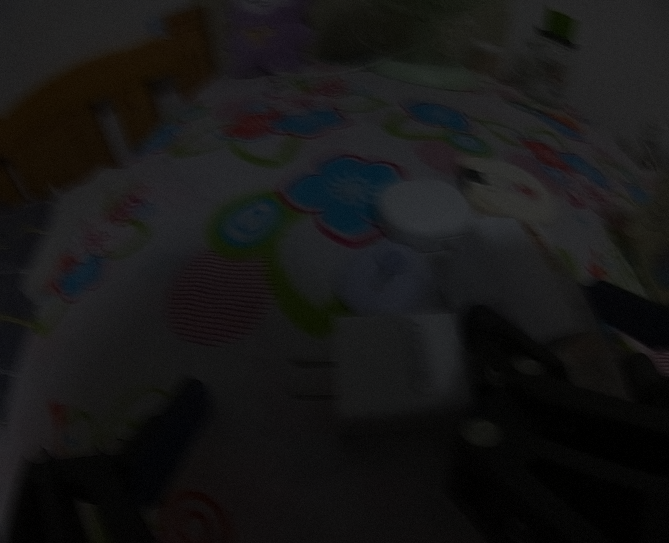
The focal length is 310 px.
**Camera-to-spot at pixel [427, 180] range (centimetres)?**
17.4 cm

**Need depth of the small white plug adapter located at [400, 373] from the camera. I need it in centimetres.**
9.5 cm

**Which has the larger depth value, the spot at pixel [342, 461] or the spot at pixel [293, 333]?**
the spot at pixel [293, 333]

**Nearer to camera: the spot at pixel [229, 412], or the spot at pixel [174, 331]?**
the spot at pixel [229, 412]

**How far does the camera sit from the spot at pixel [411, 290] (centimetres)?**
13.9 cm

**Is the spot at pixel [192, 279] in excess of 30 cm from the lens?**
nope

